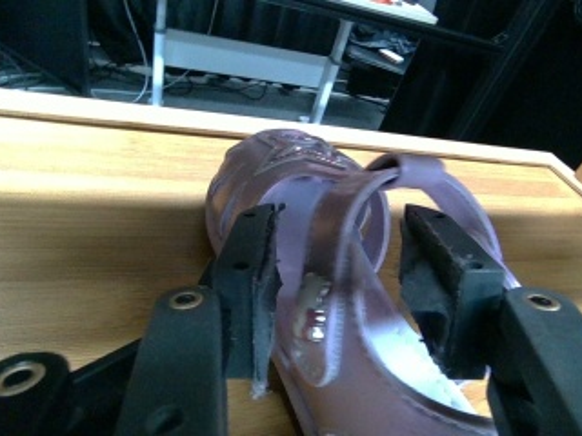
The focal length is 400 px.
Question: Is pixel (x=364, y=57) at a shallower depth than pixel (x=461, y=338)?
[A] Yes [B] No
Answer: B

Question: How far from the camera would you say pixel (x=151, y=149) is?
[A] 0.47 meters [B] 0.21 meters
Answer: B

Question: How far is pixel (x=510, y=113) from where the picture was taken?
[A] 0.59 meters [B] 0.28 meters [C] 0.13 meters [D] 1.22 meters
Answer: D

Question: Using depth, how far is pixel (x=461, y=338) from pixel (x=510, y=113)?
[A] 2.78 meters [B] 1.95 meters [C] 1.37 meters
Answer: C

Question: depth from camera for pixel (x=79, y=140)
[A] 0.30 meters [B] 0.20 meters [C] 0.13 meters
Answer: B

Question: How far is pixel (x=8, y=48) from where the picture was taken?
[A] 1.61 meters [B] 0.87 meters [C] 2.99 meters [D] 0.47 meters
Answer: A

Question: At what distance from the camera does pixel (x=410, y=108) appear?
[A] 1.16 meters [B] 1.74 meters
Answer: B

